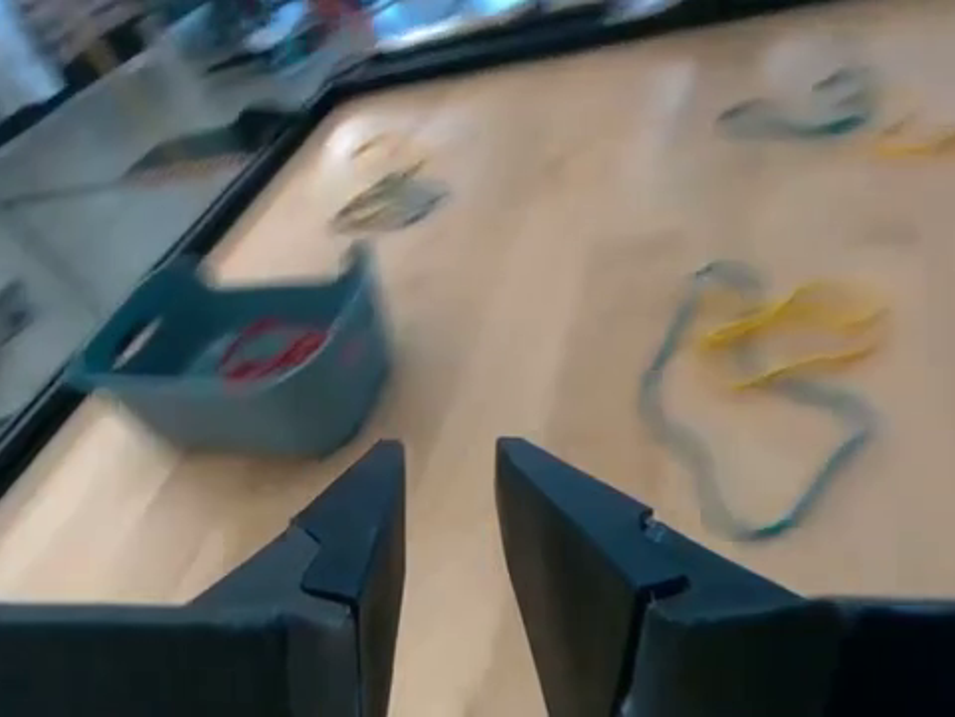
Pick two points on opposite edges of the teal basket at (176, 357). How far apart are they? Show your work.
Actual size ≈ 16.2 cm
Edges: (70, 367), (388, 349)
Apparent size = √((388 − 70)² + (367 − 349)²) = 319 px
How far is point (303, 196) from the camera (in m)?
0.538
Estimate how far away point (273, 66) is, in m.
4.291
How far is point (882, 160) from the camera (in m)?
0.328
